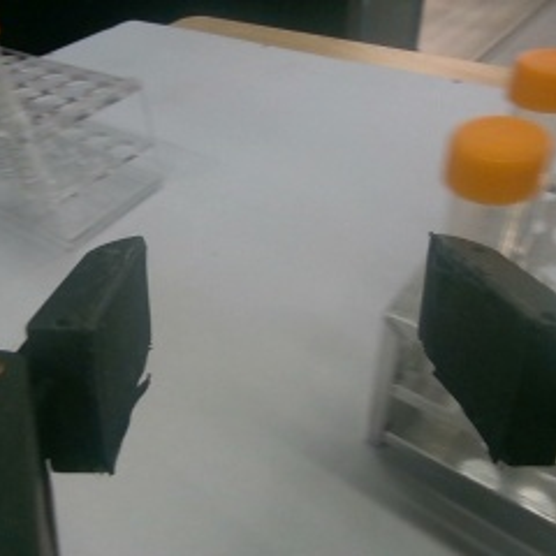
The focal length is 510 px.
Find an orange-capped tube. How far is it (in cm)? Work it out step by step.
Pixel: (501, 144)
Edges: (445, 164), (535, 194)
Size in the image = sqrt((535 - 445)**2 + (194 - 164)**2) = 95 px
True size ~ 2.0 cm
Distance from the camera = focal length * true size / size in the image = 510 * 2.0 / 95 = 10.7 cm
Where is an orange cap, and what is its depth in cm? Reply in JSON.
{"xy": [554, 72], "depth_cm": 13.2}
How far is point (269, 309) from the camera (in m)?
0.251
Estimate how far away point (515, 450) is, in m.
0.078
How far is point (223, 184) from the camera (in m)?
0.335
